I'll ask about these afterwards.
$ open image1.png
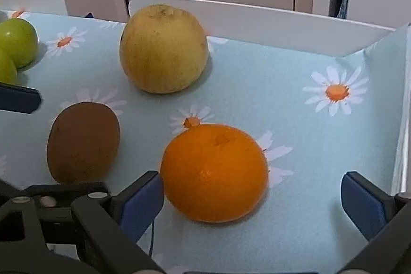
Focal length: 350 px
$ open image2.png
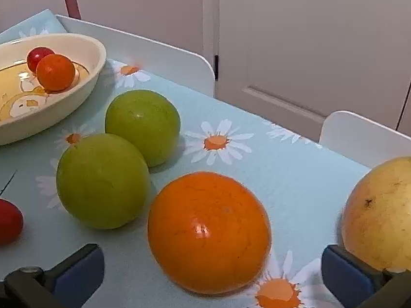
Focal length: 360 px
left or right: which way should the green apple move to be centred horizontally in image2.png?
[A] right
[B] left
[A] right
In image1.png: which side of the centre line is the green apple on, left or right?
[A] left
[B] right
[A] left
